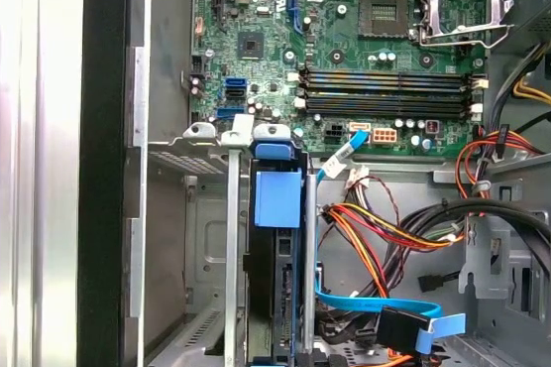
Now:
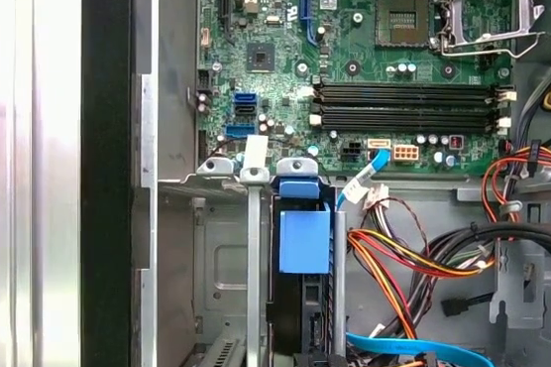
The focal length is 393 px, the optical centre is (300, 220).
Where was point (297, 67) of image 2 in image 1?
[285, 55]
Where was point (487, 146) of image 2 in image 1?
[461, 131]
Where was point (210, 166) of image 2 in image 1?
[195, 130]
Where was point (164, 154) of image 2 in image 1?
[156, 127]
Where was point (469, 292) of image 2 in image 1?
[444, 269]
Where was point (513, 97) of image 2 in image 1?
[485, 85]
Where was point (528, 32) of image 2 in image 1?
[499, 24]
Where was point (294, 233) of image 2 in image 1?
[269, 191]
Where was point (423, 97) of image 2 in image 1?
[402, 84]
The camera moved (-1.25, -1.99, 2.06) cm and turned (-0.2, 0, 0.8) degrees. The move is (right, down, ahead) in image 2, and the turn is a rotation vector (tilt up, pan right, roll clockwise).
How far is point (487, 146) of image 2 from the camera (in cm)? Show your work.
Same point in image 1: (461, 131)
Lens distortion: small
Without the rotation = (461, 131) rotated by (0.2, 0, -0.8) degrees = (460, 127)
Disparity in x = 460 - 487 = -27 px
Pixels from centre = 460 - 300 = 160 px
Depth = (focal length * move right - pixels from centre * move ahead) / disparity = (393 * (-1.25) - 160 * 2.06) / (-27) = (-491.25 - 329.6) / (-27) = -820.85 / (-27) = 30.4 cm
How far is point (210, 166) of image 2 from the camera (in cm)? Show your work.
Same point in image 1: (195, 130)
Lens distortion: small
Without the rotation = (195, 130) rotated by (0.2, 0, -0.8) degrees = (194, 130)
Disparity in y = 130 - 166 = -36 px
Pixels from centre = 130 - 220 = -90 px
Depth = (focal length * move down - pixels from centre * move ahead) / disparity = (393 * (-1.99) - (-90) * 2.06) / (-36) = (-782.07 - (-185.4)) / (-36) = -596.67 / (-36) = 16.6 cm
